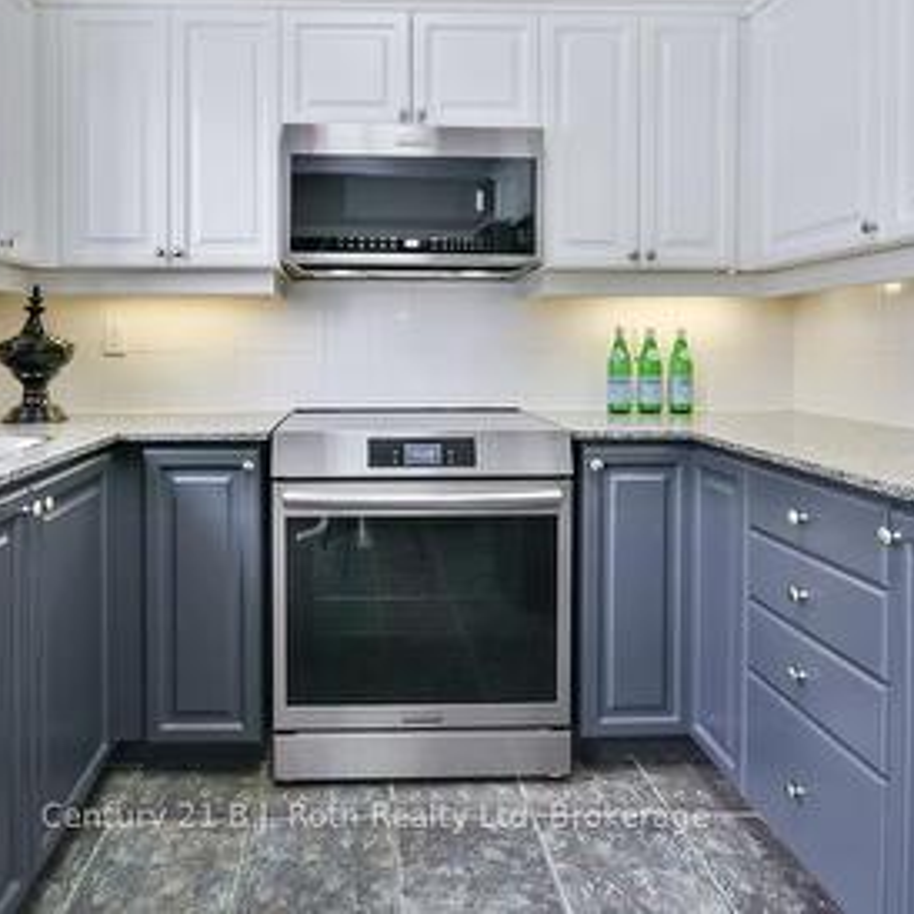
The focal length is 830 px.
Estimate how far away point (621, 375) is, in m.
2.748
